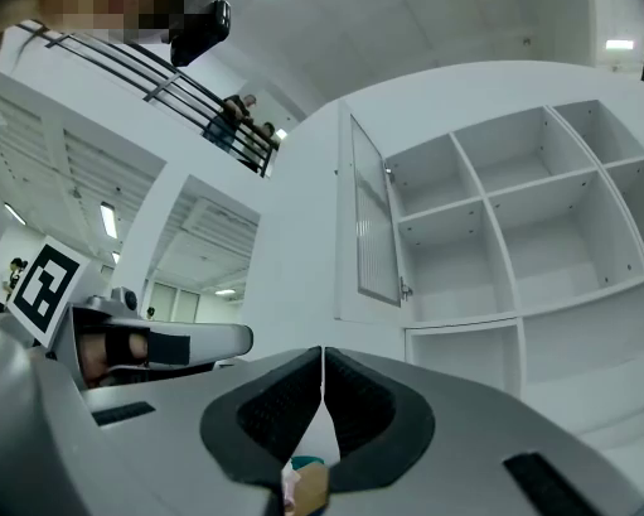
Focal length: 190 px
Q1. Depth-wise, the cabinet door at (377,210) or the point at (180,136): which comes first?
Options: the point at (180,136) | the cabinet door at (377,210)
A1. the cabinet door at (377,210)

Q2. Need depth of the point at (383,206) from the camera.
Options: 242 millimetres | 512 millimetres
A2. 512 millimetres

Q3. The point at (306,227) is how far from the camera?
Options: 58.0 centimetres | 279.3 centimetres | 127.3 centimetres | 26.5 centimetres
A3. 127.3 centimetres

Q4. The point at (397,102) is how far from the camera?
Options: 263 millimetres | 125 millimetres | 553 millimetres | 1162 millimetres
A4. 1162 millimetres

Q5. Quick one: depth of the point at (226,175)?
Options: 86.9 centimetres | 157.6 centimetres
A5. 157.6 centimetres

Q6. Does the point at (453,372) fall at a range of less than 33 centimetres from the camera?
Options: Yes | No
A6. No

